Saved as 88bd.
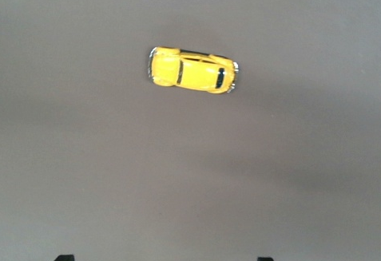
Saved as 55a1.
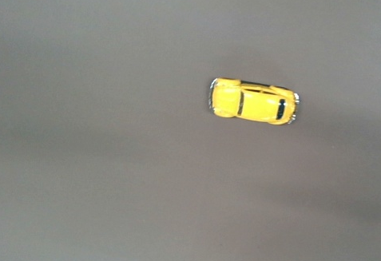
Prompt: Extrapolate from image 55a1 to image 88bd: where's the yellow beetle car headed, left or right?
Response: left

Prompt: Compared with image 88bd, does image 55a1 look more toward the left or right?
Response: left

